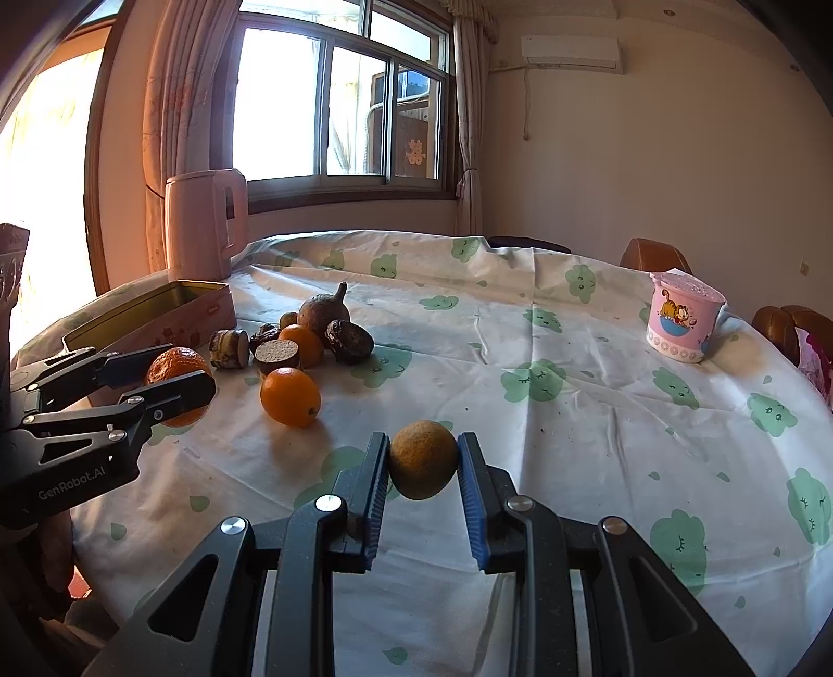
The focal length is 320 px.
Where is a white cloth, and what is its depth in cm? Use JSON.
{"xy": [591, 431], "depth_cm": 18.4}
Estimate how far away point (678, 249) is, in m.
1.619
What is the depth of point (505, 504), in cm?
7.4
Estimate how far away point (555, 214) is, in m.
2.114
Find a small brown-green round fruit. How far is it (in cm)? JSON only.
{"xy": [423, 450], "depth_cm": 10.2}
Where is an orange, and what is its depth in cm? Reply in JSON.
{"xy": [290, 398], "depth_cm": 17.2}
